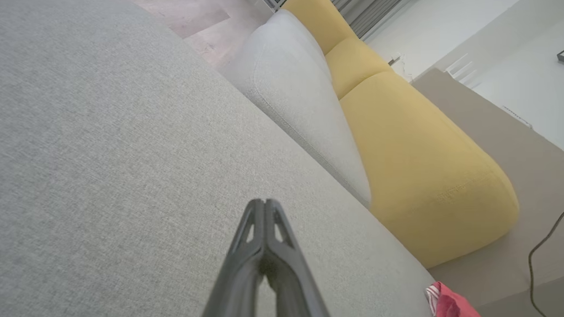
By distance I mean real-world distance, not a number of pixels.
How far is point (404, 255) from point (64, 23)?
2.230ft

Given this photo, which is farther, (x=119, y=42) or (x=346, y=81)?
(x=346, y=81)

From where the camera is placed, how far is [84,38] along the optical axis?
0.819 ft

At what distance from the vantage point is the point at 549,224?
2.605ft

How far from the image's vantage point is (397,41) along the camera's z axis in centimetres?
247.5

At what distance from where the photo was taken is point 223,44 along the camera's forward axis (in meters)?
1.621

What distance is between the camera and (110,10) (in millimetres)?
324

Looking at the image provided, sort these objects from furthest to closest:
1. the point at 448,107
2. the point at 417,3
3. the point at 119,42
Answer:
the point at 417,3 → the point at 448,107 → the point at 119,42

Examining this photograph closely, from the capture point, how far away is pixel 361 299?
0.337 m

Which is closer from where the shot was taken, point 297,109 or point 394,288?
point 394,288

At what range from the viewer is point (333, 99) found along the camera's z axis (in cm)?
119.8

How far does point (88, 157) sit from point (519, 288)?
1036mm

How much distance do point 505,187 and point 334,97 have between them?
734 mm

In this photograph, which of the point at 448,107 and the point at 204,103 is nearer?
the point at 204,103

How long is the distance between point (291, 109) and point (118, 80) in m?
0.487

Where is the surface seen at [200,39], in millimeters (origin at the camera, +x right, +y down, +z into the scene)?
(-440, -642, 1413)

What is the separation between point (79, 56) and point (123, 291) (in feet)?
0.698

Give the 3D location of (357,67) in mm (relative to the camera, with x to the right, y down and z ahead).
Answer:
(500, -610, 1839)

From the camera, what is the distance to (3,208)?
129 millimetres

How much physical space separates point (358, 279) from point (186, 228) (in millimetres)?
257

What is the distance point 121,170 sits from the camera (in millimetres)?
192

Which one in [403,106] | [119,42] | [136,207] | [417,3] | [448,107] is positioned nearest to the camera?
[136,207]

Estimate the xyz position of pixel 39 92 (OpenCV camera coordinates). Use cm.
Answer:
(-17.8, -4.9, 18.0)
